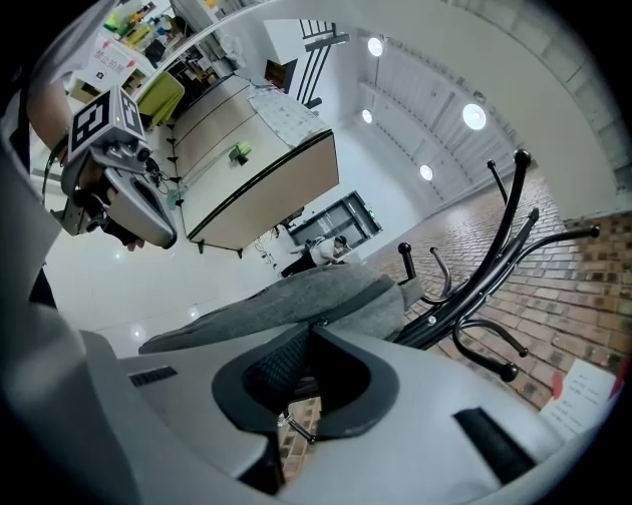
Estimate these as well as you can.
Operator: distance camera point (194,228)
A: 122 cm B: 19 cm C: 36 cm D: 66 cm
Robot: A
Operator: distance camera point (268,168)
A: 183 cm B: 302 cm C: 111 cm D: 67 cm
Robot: C
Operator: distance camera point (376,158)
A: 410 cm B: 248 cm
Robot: A
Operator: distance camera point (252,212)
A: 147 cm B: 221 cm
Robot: A
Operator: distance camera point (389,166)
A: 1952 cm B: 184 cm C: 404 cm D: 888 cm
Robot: C
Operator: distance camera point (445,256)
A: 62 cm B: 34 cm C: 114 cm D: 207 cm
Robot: C
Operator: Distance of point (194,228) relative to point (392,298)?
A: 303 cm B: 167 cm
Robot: B
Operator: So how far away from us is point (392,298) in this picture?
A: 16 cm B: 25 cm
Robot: A
